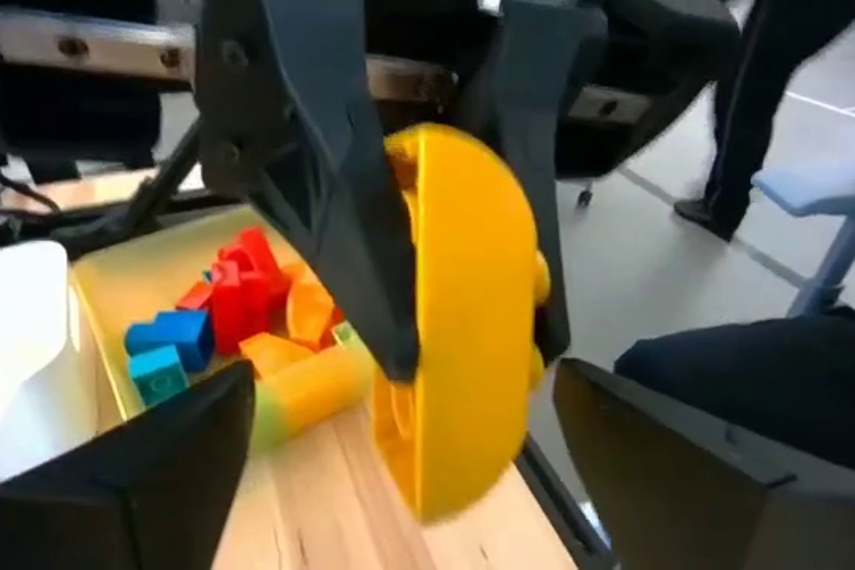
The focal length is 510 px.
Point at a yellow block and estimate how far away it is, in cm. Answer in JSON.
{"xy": [450, 418], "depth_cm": 8.1}
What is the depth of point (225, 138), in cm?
11.5
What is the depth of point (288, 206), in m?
0.11
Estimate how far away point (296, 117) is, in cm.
9.3
